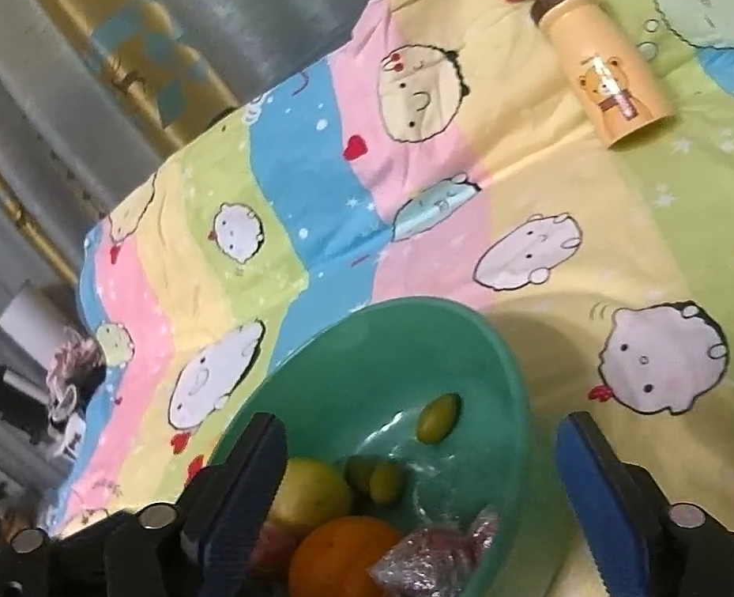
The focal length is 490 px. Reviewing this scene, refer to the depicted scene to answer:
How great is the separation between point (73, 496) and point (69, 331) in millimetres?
789

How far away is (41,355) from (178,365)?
84.6cm

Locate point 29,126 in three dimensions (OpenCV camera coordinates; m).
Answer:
(-0.854, -0.415, 0.946)

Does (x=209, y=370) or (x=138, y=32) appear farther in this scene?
(x=138, y=32)

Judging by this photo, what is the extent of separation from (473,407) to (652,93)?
272 mm

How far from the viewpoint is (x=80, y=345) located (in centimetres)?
91.9

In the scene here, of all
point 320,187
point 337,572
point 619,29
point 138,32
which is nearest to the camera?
point 337,572

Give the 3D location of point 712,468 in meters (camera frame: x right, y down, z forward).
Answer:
(0.141, 0.072, 0.156)

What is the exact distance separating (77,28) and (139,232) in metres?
0.578

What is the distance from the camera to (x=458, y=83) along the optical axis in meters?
0.422

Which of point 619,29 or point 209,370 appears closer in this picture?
point 619,29

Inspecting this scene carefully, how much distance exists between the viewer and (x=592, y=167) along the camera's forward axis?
355mm

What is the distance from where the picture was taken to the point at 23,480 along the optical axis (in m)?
1.940

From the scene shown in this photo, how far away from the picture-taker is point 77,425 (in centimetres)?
77.3

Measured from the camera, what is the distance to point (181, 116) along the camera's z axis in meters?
0.930

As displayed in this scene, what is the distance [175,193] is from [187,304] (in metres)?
0.154

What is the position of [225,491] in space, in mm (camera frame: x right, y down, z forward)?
(-28, 37, 86)

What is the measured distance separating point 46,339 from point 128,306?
27.44 inches

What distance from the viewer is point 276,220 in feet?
1.839

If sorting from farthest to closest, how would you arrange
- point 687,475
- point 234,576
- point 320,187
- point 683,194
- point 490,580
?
point 320,187, point 683,194, point 687,475, point 490,580, point 234,576

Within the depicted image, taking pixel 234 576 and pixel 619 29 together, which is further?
pixel 619 29

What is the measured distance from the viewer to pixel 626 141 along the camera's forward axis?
0.348 metres

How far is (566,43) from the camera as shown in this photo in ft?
1.095
